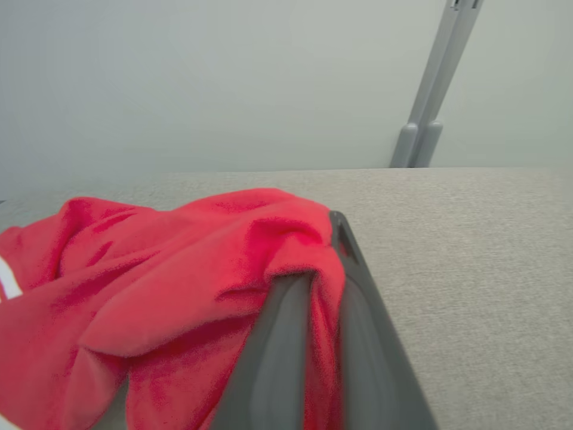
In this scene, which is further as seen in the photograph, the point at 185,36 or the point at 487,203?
the point at 185,36

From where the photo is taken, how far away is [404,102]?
1.822ft

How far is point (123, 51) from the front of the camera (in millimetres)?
440

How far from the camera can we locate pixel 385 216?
0.840ft

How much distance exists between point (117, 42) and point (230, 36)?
0.16 m

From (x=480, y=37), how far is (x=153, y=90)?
0.58 m

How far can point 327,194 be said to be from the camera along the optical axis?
11.22 inches

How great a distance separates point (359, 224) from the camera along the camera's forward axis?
0.820ft

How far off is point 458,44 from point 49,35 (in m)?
0.64

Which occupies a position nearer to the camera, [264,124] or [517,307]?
[517,307]

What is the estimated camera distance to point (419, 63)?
1.640 ft

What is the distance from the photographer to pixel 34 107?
19.02 inches

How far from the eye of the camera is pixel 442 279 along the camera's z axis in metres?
0.21

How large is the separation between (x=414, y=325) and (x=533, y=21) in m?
0.61

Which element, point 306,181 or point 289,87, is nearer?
point 306,181

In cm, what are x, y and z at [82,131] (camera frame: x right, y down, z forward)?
(-35.5, -14.5, 52.6)

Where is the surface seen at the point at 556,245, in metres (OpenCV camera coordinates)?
(0.241, 0.028, 0.235)

